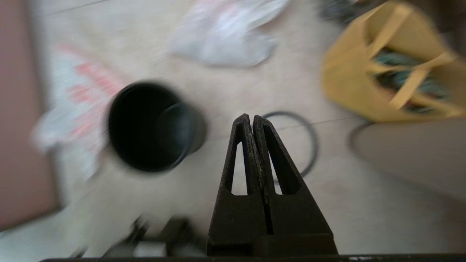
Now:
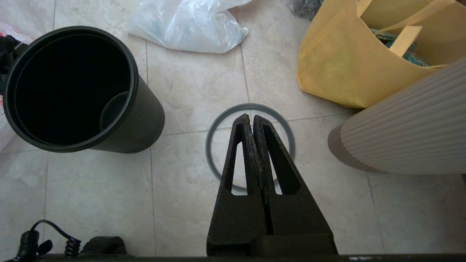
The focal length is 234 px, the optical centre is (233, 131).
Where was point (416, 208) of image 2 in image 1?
[423, 197]
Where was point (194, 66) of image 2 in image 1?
[229, 78]
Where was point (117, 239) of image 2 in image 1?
[185, 220]
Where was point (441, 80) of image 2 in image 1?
[424, 139]
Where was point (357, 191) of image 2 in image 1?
[370, 182]
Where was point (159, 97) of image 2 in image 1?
[202, 107]
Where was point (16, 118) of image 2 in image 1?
[113, 150]
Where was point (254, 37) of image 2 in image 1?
[282, 46]
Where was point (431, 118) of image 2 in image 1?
[416, 162]
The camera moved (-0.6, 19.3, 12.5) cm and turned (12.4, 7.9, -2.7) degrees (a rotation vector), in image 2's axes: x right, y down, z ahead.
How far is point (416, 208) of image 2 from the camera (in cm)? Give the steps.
Match in image 1: (423, 197)
Lens distortion: small
Corrected for the turn = (423, 197) rotated by (-12.4, -7.9, 2.7) degrees = (384, 255)
Parallax in y = 255 − 208 = 47 px
Pixels from centre = 255 − 131 = 124 px
Depth = (focal length × move down − pixels from centre × move ahead) / parallax = (234 × 19.3 − 124 × 12.5) / 47 = (4516.2 − 1550) / 47 = 2966.2 / 47 = 63.1 cm
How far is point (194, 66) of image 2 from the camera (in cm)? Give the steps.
Match in image 1: (229, 78)
Lens distortion: small
Corrected for the turn = (229, 78) rotated by (-12.4, -7.9, 2.7) degrees = (198, 128)
Parallax in y = 128 − 66 = 62 px
Pixels from centre = 128 − 131 = -3 px
Depth = (focal length × move down − pixels from centre × move ahead) / parallax = (234 × 19.3 − (-3) × 12.5) / 62 = (4516.2 − (-37.5)) / 62 = 4553.7 / 62 = 73.4 cm
